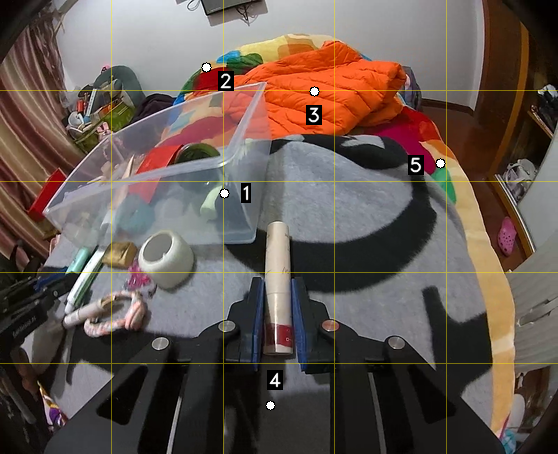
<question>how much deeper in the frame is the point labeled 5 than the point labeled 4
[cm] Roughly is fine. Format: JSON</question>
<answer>{"estimate_cm": 24}</answer>
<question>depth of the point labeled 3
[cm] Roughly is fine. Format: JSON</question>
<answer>{"estimate_cm": 37}</answer>
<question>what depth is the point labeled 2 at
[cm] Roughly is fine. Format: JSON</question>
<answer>{"estimate_cm": 64}</answer>
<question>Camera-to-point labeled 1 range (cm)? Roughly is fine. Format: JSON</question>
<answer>{"estimate_cm": 12}</answer>
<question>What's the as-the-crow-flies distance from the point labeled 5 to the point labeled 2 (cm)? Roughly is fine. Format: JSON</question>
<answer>{"estimate_cm": 86}</answer>
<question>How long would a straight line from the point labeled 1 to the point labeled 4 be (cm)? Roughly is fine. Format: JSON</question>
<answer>{"estimate_cm": 12}</answer>
